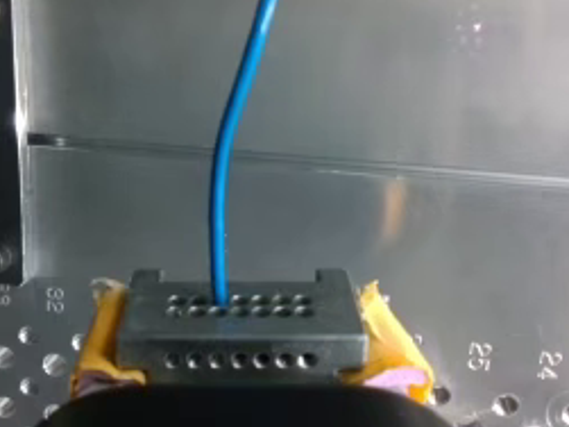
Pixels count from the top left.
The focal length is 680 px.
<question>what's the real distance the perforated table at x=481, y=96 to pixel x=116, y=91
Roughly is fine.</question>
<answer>Approx. 11 centimetres.</answer>
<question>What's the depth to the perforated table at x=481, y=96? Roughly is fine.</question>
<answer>Approx. 20 centimetres.</answer>
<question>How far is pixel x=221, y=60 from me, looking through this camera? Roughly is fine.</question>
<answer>Approx. 20 centimetres.</answer>
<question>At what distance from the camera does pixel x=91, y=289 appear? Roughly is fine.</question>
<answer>Approx. 23 centimetres.</answer>
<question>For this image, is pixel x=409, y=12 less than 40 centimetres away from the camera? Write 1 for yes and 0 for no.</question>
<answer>1</answer>
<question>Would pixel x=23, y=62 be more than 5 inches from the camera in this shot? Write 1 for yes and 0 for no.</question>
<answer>1</answer>
